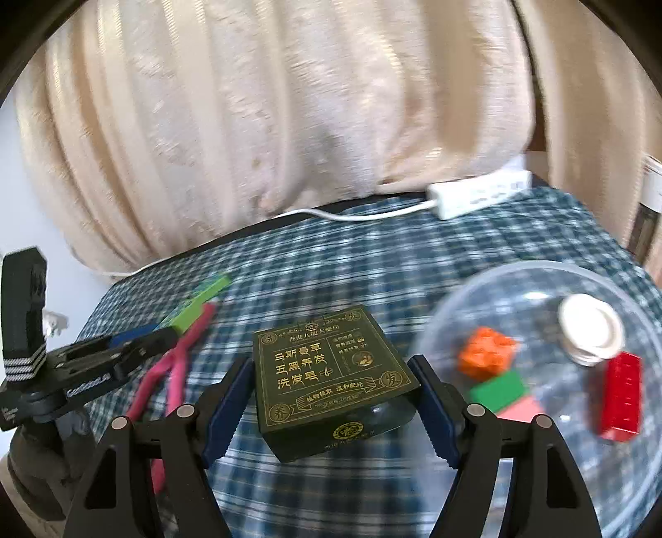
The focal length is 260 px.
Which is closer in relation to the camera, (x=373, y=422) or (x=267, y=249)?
(x=373, y=422)

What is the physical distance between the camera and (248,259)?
389mm

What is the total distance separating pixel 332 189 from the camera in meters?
0.393

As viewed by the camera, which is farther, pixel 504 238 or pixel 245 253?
pixel 245 253

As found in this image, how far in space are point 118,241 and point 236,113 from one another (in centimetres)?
46.7

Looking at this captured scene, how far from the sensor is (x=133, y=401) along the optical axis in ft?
0.740

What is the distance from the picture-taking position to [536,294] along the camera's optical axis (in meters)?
0.178

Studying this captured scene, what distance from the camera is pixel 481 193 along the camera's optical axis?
293 millimetres

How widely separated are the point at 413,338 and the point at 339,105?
283 millimetres

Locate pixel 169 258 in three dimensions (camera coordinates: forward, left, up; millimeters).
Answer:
(545, 413, 81)

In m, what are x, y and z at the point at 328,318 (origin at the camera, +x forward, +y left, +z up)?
(0.134, 0.002, -0.015)

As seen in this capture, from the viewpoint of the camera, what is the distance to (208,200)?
1.469 ft

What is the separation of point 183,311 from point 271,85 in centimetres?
34.7

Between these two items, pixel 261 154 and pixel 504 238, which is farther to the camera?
pixel 261 154

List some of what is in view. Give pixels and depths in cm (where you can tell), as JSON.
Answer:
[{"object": "red brick", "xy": [621, 393]}, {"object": "orange brick", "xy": [486, 352], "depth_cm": 14.4}, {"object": "green brick", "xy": [499, 389], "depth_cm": 11.3}, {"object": "pink brick", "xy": [521, 410], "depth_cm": 9.8}, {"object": "white round cap", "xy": [590, 329]}]

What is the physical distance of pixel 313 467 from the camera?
5.57 inches

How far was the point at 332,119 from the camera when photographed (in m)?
0.271

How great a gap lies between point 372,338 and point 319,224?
0.316 m
